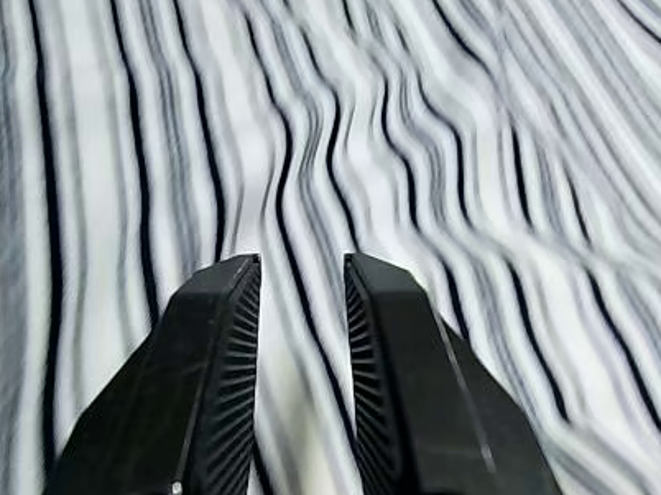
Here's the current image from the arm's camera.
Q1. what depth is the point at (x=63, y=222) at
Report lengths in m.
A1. roughly 0.141 m

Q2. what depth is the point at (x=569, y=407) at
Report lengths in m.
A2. roughly 0.156 m

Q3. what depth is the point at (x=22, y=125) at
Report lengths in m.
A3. roughly 0.148 m

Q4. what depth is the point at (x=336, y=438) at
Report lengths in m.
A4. roughly 0.135 m

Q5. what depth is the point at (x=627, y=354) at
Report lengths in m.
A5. roughly 0.166 m

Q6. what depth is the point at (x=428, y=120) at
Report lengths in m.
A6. roughly 0.194 m

